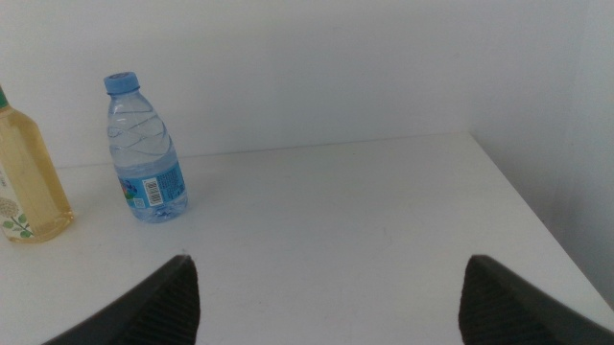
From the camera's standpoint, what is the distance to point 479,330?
10.7cm

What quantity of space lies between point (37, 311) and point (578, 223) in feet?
2.16

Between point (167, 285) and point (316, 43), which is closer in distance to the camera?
point (167, 285)

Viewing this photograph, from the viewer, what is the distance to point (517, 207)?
0.46 meters

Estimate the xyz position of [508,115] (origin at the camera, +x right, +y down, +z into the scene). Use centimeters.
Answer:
(29.2, -8.2, 63.0)

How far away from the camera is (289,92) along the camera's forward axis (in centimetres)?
62.0

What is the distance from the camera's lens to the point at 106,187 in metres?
0.59

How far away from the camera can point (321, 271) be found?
0.40 m

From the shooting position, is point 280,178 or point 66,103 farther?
point 66,103

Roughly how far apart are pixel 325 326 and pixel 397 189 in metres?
0.23

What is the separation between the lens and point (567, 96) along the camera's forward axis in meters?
0.61

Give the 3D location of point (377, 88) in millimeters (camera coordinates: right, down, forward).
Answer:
(100, -119, 616)

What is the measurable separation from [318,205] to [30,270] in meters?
0.30

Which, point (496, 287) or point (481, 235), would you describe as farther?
point (481, 235)

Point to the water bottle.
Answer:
(145, 149)

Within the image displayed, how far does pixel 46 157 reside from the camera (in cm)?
48.2

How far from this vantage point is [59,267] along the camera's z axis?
434 millimetres

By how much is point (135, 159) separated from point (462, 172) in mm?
386
